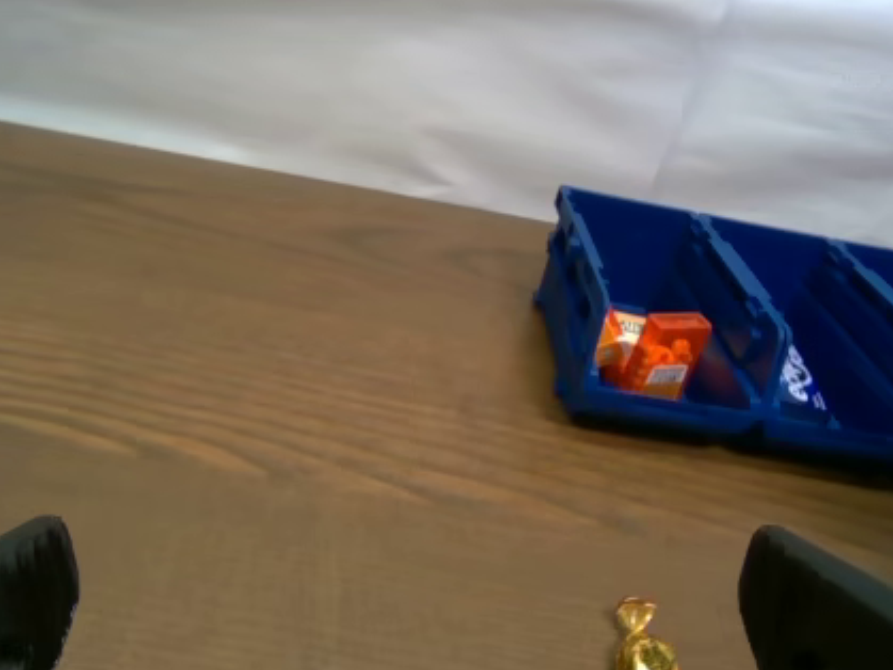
Question: L/R offset to the tray seen at 836,434 from the tips? A rough figure will do. Say it as you would aloud.
Answer: twenty-three centimetres right

Question: What's the approach-axis offset to the tray seen at 836,434 from the fingertips? A rough figure will do. Say it as you would aloud.
Answer: twenty-five centimetres

